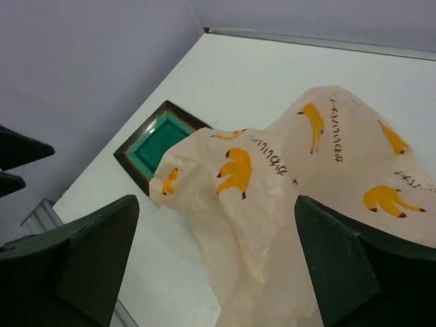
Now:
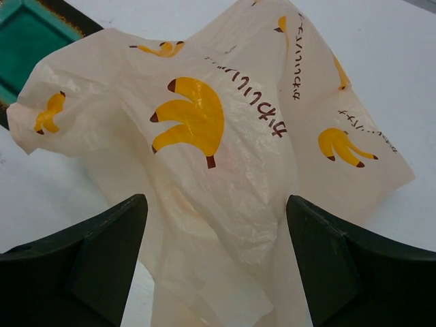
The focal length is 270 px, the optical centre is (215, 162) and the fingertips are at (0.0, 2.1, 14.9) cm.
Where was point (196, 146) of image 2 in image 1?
[237, 187]
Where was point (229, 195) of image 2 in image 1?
[250, 214]
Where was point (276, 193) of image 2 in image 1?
[277, 209]
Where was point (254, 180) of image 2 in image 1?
[264, 202]
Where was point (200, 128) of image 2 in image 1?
[240, 176]
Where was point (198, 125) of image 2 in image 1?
[239, 174]
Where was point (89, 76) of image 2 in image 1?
[190, 156]
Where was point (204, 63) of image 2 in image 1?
[246, 139]
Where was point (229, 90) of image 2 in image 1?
[255, 152]
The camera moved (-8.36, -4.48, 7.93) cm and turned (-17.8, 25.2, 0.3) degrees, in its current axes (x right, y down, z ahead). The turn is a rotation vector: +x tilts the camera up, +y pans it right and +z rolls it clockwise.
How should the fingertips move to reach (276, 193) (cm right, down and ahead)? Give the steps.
In image 1: (277, 209)
Lens distortion: small
Without the rotation = (277, 209) rotated by (17.8, -25.2, -0.3) degrees = (155, 123)
Shift in x = 155 - 276 = -121 px
Pixels from centre = 155 - 215 = -60 px
Depth = (focal length × move right - pixels from centre × move ahead) / shift = (270 × (-8.36) - (-60) × 7.93) / (-121) = (-2257.2 - (-475.8)) / (-121) = -1781.4 / (-121) = 14.7 cm
Right of the camera = (x - centre x) × depth / focal length = (276 - 215) × 14.7 / 270 = 3.3 cm
Down from the camera = (y - centre y) × depth / focal length = (193 - 162) × 14.7 / 270 = 1.7 cm
Offset = (right, down, depth) - fingertips = (3.3, 1.7, 14.7) - (0.0, 2.1, 14.9) = (3.3, -0.4, -0.2) cm
Between the fingers? maybe
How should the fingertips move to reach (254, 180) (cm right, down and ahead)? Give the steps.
In image 1: (264, 202)
Lens distortion: small
Without the rotation = (264, 202) rotated by (17.8, -25.2, -0.3) degrees = (142, 116)
Shift in x = 142 - 254 = -112 px
Pixels from centre = 142 - 215 = -73 px
Depth = (focal length × move right - pixels from centre × move ahead) / shift = (270 × (-8.36) - (-73) × 7.93) / (-112) = (-2257.2 - (-578.89)) / (-112) = -1678.31 / (-112) = 15.0 cm
Right of the camera = (x - centre x) × depth / focal length = (254 - 215) × 15.0 / 270 = 2.2 cm
Down from the camera = (y - centre y) × depth / focal length = (180 - 162) × 15.0 / 270 = 1.0 cm
Offset = (right, down, depth) - fingertips = (2.2, 1.0, 15.0) - (0.0, 2.1, 14.9) = (2.2, -1.1, 0.1) cm
Between the fingers? maybe
